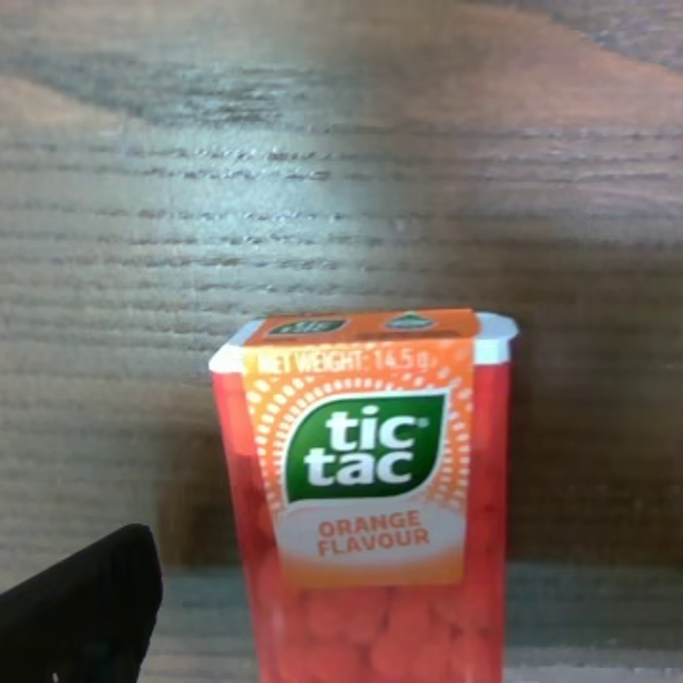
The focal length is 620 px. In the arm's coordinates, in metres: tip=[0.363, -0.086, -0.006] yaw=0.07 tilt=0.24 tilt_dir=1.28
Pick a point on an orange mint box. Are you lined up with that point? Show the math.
Orange mint box: at (369, 484)
Going straight down, the gripper lands at: (414, 571)
Offset right in the picture ≈ -0.007 m
Offset up in the picture ≈ 0.022 m
Picture right, in the arm's axes = (cos(yaw), sin(yaw)) = (cos(0.07), sin(0.07)) = (0.998, 0.070)
Picture up, in the arm's axes = (-sin(yaw), cos(yaw)) = (-0.070, 0.998)
Move = offset right · picture right + offset up · picture up = -0.007 · (0.998, 0.070) + 0.022 · (-0.070, 0.998) = (-0.009, 0.021) m
Target = tip + move = (0.363, -0.086) + (-0.009, 0.021) = (0.354, -0.065) m
Distance to move = √((-0.009)² + 0.021²) = 0.023 m
Lined up (within 0.02 m)? 0.023 ≥ 0.02, so no
